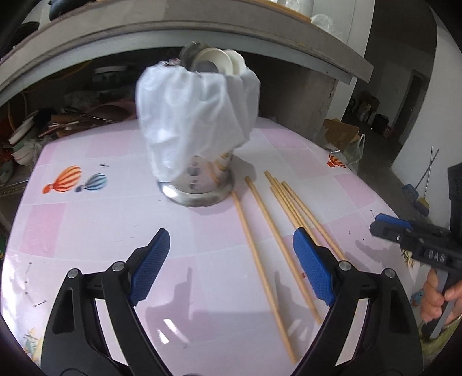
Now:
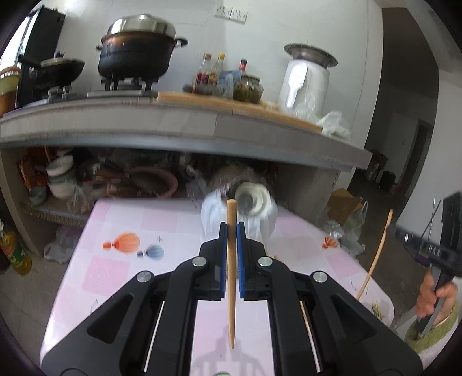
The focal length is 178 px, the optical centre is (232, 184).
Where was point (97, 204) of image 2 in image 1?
[45, 148]
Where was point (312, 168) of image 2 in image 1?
[303, 69]
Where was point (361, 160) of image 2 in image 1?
[361, 70]
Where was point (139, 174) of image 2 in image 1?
[98, 109]
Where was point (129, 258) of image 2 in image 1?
[67, 197]
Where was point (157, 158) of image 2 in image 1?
[121, 92]
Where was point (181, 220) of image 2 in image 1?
[134, 139]
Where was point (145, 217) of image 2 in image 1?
[92, 145]
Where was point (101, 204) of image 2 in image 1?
[48, 146]
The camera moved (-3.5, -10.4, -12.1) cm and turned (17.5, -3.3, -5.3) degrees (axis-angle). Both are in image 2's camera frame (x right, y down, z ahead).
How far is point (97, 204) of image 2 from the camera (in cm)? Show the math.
In image 1: (45, 148)
Lens distortion: too large to triangulate
Depth ~ 39.2 cm
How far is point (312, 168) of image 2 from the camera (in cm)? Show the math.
In image 1: (303, 69)
Lens distortion: too large to triangulate
Depth ~ 57.8 cm
